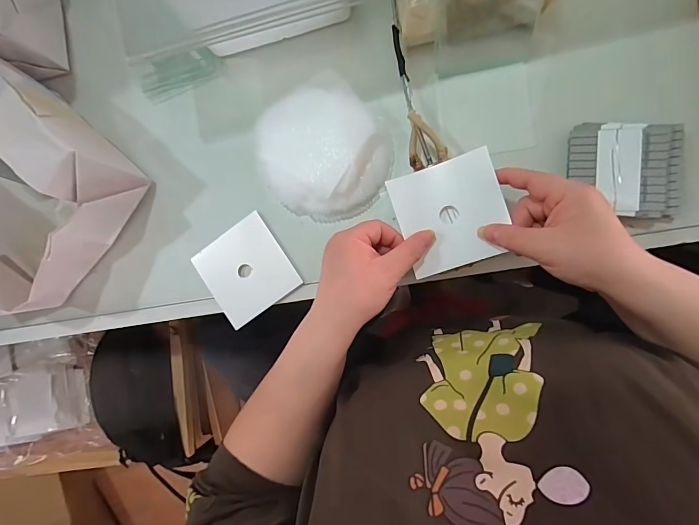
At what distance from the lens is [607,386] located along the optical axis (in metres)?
0.241

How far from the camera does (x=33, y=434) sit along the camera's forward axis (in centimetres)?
68.9

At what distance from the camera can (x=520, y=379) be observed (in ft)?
0.882

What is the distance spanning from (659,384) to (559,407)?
6.2 cm

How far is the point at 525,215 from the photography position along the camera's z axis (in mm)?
332

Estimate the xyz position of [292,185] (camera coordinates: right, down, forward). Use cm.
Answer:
(-6.0, -8.2, 40.6)

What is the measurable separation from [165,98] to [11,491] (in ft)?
3.542

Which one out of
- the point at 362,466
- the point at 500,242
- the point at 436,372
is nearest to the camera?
the point at 362,466

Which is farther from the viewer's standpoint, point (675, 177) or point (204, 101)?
point (204, 101)

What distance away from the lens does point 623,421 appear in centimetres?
21.9

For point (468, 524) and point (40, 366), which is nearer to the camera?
point (468, 524)

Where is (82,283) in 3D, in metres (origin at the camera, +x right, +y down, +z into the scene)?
(-0.324, 0.025, 0.465)

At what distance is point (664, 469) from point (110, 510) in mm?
1318

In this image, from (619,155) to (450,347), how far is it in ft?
0.796

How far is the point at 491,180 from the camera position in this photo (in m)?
0.339

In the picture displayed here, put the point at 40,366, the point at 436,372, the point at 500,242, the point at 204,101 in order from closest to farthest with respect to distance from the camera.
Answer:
the point at 436,372, the point at 500,242, the point at 204,101, the point at 40,366

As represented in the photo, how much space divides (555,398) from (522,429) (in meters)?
0.031

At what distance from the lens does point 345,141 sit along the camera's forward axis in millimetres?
392

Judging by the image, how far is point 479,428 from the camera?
24.7 cm

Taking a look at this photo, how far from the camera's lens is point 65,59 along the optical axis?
477mm

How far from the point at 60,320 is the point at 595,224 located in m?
0.583

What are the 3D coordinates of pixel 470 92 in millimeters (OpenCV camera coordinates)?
(127, -179, 403)

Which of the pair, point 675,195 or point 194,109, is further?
point 194,109
